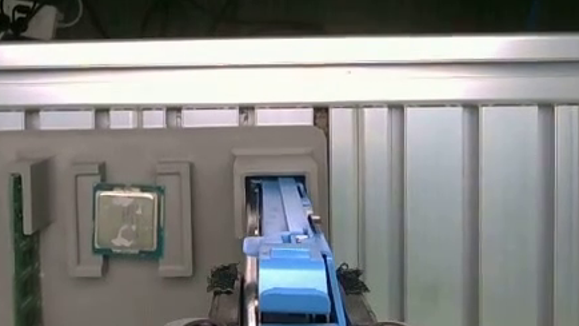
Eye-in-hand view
Between the disk located at x=283, y=207 and the memory stick located at x=24, y=269, the one that comes first in depth is the disk.
The estimated depth of the ribbed metal bench located at x=506, y=160 from the camera is 279 mm.
The processor chip located at x=127, y=222 measures 36 mm across.
